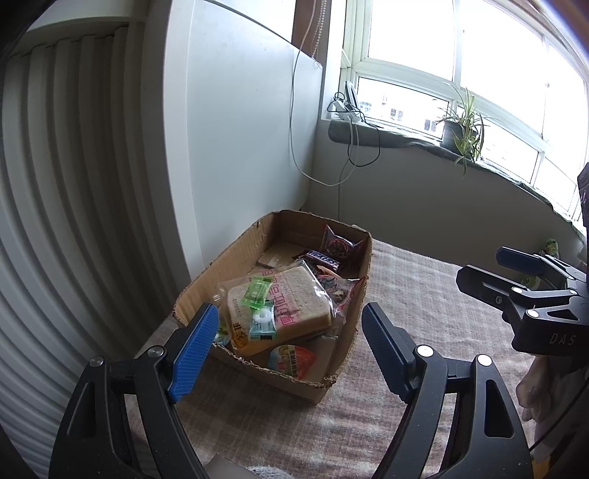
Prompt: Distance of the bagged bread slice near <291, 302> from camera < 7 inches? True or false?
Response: false

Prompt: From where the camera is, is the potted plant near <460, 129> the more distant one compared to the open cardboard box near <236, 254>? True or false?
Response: true

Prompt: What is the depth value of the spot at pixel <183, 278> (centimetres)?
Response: 30.0 centimetres

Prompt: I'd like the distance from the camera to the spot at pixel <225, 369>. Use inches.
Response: 8.3 inches

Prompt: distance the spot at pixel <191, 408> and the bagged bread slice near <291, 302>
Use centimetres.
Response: 15.7 centimetres

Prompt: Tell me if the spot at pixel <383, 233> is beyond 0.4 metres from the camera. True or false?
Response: true

